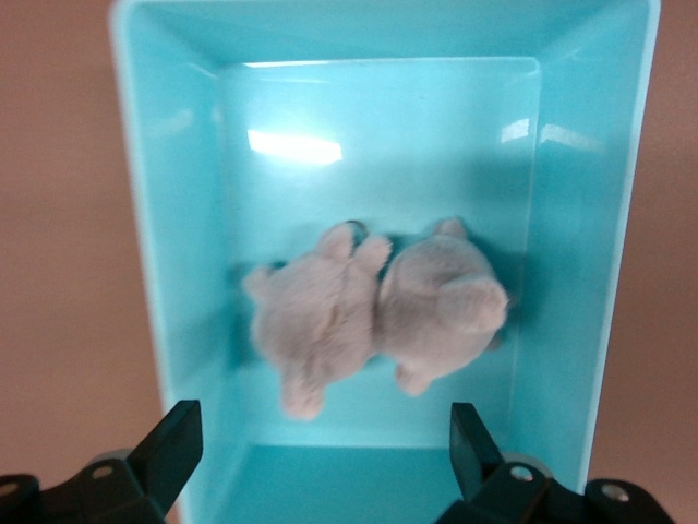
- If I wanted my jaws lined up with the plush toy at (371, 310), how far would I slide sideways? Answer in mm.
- 22 millimetres to the right
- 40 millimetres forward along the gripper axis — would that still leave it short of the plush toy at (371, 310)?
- Yes
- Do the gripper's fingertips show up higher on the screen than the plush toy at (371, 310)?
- No
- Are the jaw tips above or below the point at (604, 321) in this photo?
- Below
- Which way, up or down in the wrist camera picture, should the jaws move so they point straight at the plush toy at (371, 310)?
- Up
